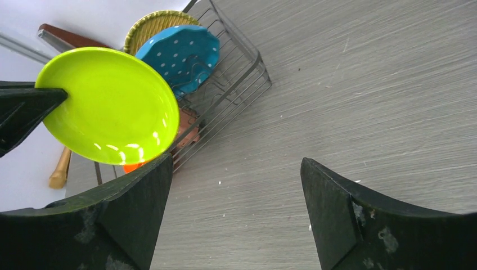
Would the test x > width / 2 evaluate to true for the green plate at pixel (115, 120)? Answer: no
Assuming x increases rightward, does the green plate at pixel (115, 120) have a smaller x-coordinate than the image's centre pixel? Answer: yes
